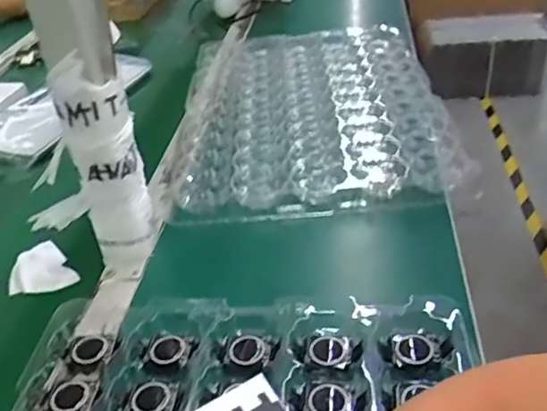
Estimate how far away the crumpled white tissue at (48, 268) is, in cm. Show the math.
Edge pixels: (9, 277), (80, 277)
Physical size ≈ 7.2 cm
Size in the image = 80 − 9 = 71 px
Focal length ≈ 590 px
Depth = focal length × physical size / size in the image = 590 × 7.2 / 71 = 59.8 cm
